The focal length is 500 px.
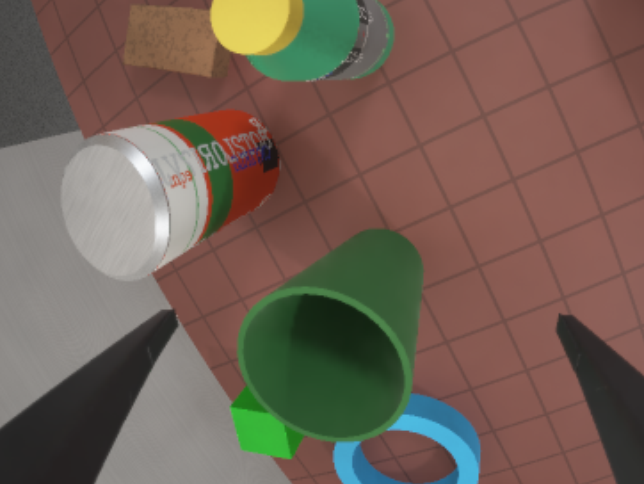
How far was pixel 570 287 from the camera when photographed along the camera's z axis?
270 millimetres

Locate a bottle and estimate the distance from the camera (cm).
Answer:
(301, 24), 16.5 cm

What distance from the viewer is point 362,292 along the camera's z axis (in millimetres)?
196

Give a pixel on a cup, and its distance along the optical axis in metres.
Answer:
(337, 346), 0.272 metres

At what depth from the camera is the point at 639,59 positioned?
21.8 cm

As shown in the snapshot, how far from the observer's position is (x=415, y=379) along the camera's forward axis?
1.062 ft

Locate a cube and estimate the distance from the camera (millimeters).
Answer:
[262,429], 329 millimeters

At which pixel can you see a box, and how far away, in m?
(175, 41), 0.281 m

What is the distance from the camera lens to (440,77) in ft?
0.848

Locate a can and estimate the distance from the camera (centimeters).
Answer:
(164, 187), 19.8 centimeters

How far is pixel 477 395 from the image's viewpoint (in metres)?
0.313
